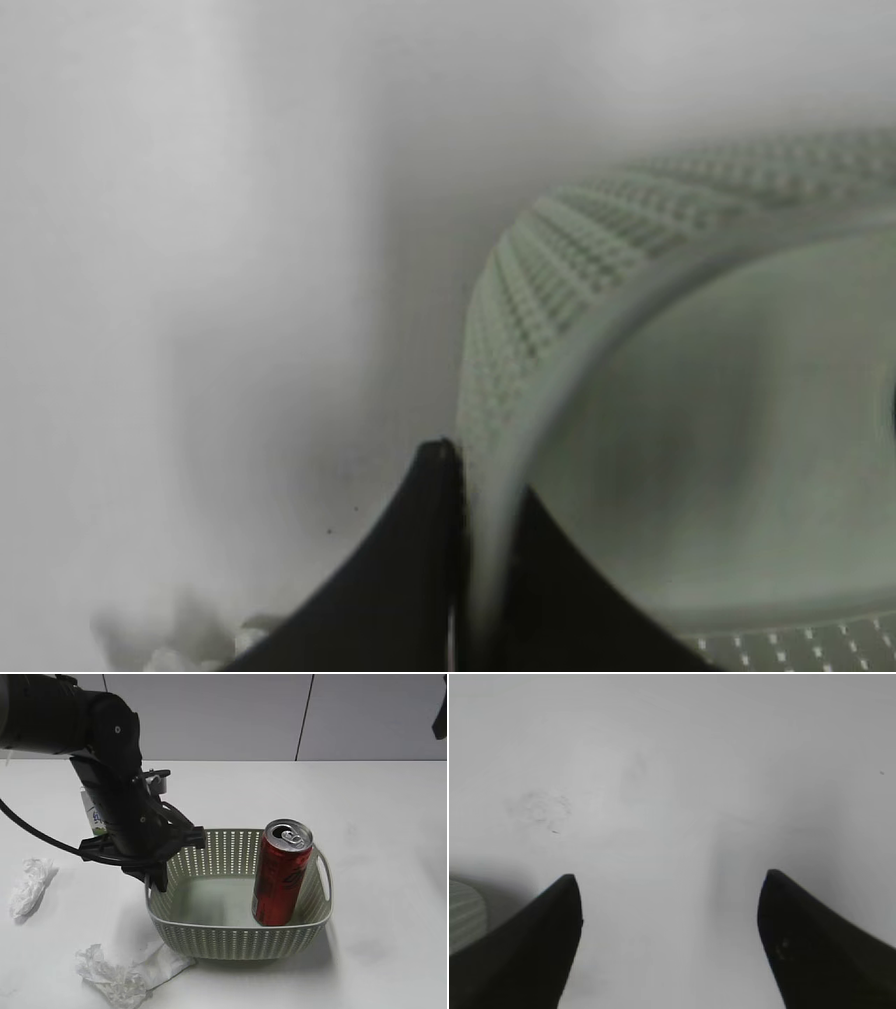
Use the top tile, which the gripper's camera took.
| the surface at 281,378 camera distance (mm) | 174 |
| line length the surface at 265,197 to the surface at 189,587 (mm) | 111 |
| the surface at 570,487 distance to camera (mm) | 169 |
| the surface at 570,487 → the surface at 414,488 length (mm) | 80 |
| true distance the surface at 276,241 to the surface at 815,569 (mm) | 162 |
